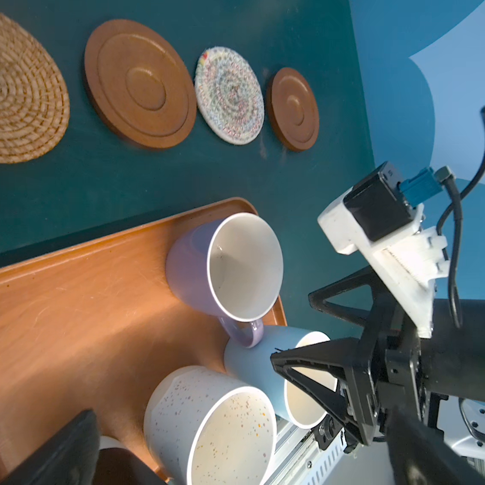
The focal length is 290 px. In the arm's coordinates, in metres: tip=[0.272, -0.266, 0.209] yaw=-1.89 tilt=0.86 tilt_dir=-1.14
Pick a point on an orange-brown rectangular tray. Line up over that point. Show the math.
Orange-brown rectangular tray: pixel (62, 334)
Going straight down, the gripper lands at: (88, 333)
Gap right in the image ≈ -0.019 m
Gap up in the image ≈ 0.002 m
Image right, in the arm's axes = (cos(yaw), sin(yaw)) = (cos(-1.89), sin(-1.89)) = (-0.314, -0.949)
Image up, in the arm's axes = (-sin(yaw), cos(yaw)) = (0.949, -0.314)
Move = gap right * image right + gap up * image up = -0.019 * (-0.314, -0.949) + 0.002 * (0.949, -0.314) = (0.008, 0.017) m
New position = tip + move = (0.272, -0.266) + (0.008, 0.017) = (0.280, -0.249) m
Distance to move = sqrt(0.008^2 + 0.017^2) = 0.019 m
Lined up before the move (within 0.02 m)? 0.019 < 0.02, so yes
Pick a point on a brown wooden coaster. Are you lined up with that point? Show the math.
Brown wooden coaster: pixel (139, 84)
Going straight down, the gripper lands at: (88, 333)
Gap right in the image ≈ 0.036 m
Gap up in the image ≈ 0.214 m
Image right, in the arm's axes = (cos(yaw), sin(yaw)) = (cos(-1.89), sin(-1.89)) = (-0.314, -0.949)
Image up, in the arm's axes = (-sin(yaw), cos(yaw)) = (0.949, -0.314)
Move = gap right * image right + gap up * image up = 0.036 * (-0.314, -0.949) + 0.214 * (0.949, -0.314) = (0.192, -0.101) m
New position = tip + move = (0.272, -0.266) + (0.192, -0.101) = (0.464, -0.367) m
Distance to move = sqrt(0.192^2 + (-0.101)^2) = 0.217 m
Lined up (within 0.02 m)? 0.217 >= 0.02, so no
